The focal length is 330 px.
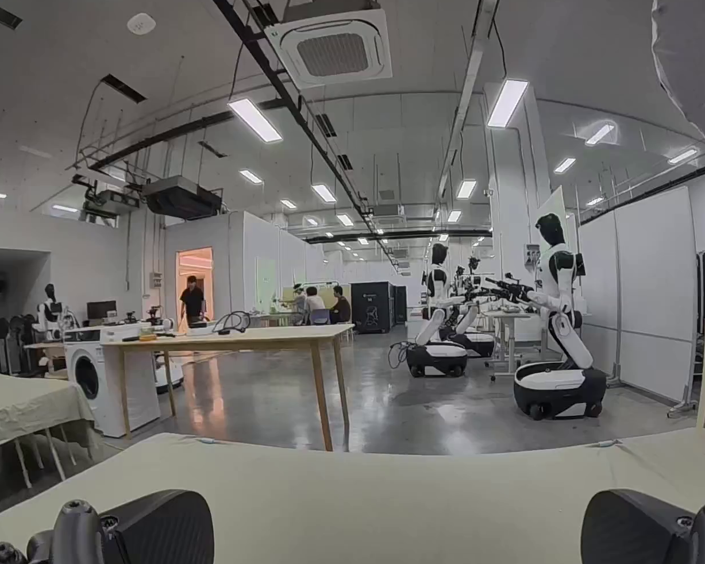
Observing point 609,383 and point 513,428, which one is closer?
point 513,428

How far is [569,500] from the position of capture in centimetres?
47.6

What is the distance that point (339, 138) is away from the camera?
7.91 metres

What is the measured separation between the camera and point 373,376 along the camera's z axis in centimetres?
394.5

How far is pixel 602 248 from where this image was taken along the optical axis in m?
2.80

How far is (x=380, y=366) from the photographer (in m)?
4.48

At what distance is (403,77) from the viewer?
18.095ft

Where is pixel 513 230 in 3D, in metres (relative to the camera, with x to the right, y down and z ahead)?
(2.839, -1.005, 5.373)

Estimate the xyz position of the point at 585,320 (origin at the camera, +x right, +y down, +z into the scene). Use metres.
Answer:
(2.740, 0.377, 3.186)

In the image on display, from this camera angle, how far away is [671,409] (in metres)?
1.48

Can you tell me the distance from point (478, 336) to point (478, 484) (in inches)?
165.66

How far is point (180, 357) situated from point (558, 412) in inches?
260.74

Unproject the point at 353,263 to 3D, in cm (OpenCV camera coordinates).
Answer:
(2.5, -51.0, 888.7)

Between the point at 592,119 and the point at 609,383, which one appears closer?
the point at 609,383

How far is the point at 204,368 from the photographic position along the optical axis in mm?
4981

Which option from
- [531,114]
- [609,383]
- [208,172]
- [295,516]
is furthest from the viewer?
[208,172]

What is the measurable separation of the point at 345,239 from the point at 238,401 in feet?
20.30

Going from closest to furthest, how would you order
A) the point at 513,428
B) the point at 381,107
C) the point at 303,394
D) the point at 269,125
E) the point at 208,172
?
the point at 513,428 < the point at 303,394 < the point at 269,125 < the point at 381,107 < the point at 208,172

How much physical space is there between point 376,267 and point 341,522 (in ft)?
27.20

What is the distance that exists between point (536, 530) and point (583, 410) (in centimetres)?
198.5

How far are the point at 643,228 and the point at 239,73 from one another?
5.90m

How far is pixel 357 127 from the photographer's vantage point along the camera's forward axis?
744.3cm
